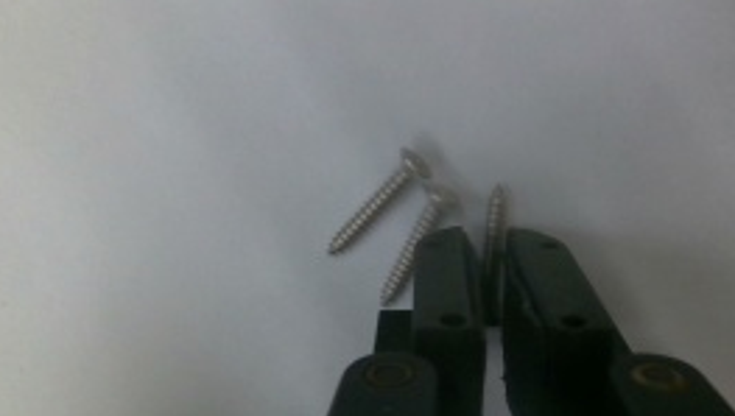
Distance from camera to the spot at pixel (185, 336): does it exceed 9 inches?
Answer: no
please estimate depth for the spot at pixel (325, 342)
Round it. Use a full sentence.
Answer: The spot at pixel (325, 342) is at a depth of 5 inches.
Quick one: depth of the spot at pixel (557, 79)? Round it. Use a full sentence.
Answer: The camera is separated from the spot at pixel (557, 79) by 4 inches.
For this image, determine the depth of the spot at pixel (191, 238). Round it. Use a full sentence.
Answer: In this image, the depth of the spot at pixel (191, 238) is roughly 5 inches.
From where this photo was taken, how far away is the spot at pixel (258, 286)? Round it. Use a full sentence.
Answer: The spot at pixel (258, 286) has a depth from the camera of 5 inches.
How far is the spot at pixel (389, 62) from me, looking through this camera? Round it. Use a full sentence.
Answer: The scene depth at the spot at pixel (389, 62) is 4 inches.
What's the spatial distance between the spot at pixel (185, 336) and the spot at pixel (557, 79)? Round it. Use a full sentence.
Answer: The distance separating the spot at pixel (185, 336) and the spot at pixel (557, 79) is roughly 3 inches.
